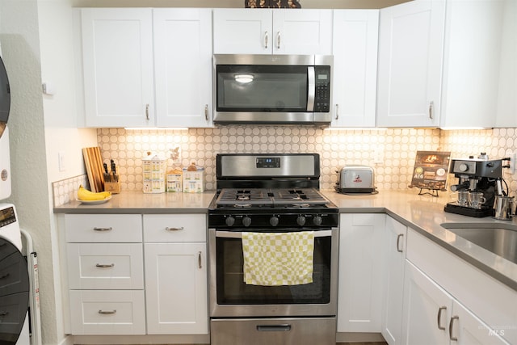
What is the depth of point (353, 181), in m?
2.465
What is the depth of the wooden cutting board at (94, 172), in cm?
245.1
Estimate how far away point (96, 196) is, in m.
2.146
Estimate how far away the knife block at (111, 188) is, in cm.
248.2
